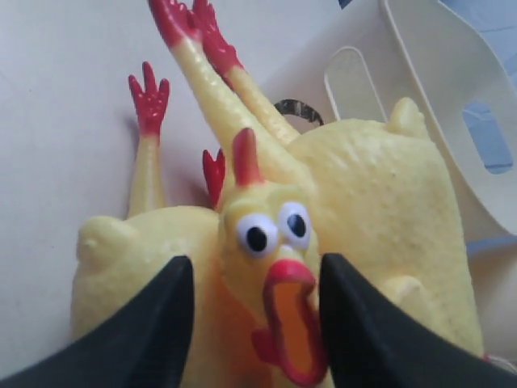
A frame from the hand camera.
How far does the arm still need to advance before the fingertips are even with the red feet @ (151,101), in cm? Depth-wise, along the approach, the red feet @ (151,101) lies in front of the fingers by 13.6 centimetres.
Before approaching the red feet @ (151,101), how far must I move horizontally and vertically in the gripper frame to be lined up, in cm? To line the gripper up with the red feet @ (151,101) in its own frame, it should move 6.1 centimetres to the left and 3.1 centimetres up.
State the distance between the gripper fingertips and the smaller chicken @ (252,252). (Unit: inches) From the end effector fingertips to the smaller chicken @ (252,252) it is 0.8 inches.
